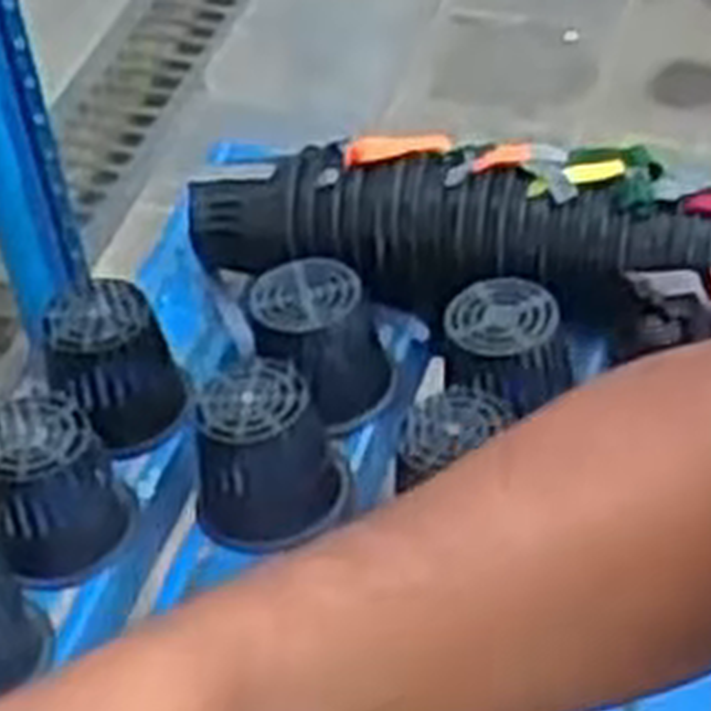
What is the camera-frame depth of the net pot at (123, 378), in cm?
85.4
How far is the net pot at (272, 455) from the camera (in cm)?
82.4
